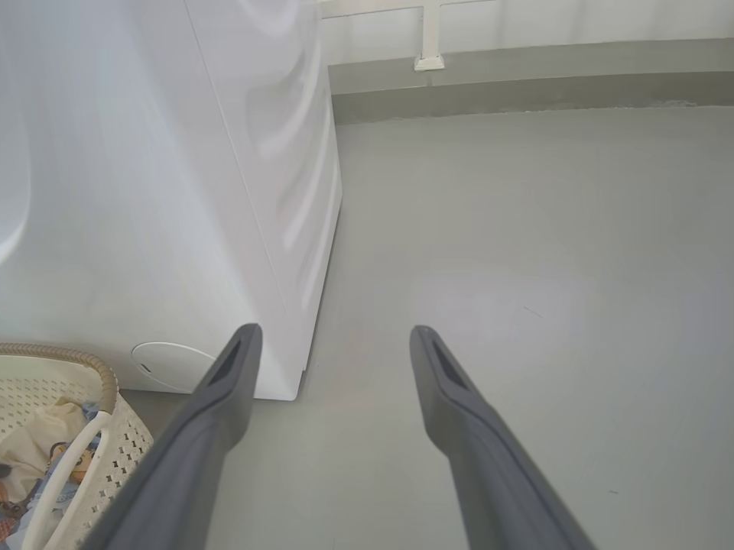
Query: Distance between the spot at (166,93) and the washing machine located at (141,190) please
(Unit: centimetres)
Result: Approximately 6.5 cm
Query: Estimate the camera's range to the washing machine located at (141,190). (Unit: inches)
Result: Approximately 8.6 in
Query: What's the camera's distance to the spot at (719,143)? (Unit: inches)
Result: Approximately 30.5 in
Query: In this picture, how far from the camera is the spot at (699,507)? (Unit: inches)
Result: Approximately 13.3 in
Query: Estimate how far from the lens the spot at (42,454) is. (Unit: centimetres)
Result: Approximately 32.6 cm
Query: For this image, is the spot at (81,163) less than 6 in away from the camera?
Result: No
